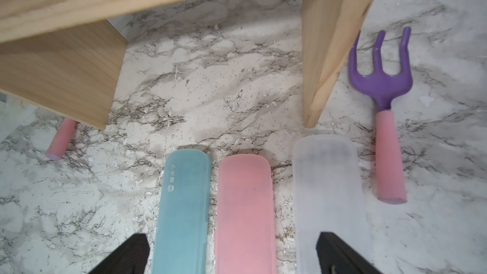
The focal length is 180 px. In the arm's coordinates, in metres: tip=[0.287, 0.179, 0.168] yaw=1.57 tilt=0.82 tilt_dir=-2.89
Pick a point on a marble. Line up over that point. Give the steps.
Marble: at (219, 92)
Where the gripper would land: (261, 224)
Offset right in the picture ≈ -0.064 m
Offset up in the picture ≈ 0.195 m
Picture right, in the arm's axes = (cos(yaw), sin(yaw)) = (cos(1.57), sin(1.57)) = (0.001, 1.000)
Picture up, in the arm's axes = (-sin(yaw), cos(yaw)) = (-1.000, 0.001)
Move = offset right × picture right + offset up × picture up = -0.064 × (0.001, 1.000) + 0.195 × (-1.000, 0.001) = (-0.195, -0.064) m
New position = tip + move = (0.287, 0.179) + (-0.195, -0.064) = (0.092, 0.115) m
Distance to move = √((-0.195)² + (-0.064)²) = 0.205 m
Lined up before the move (within 0.02 m)? 0.205 ≥ 0.02, so no
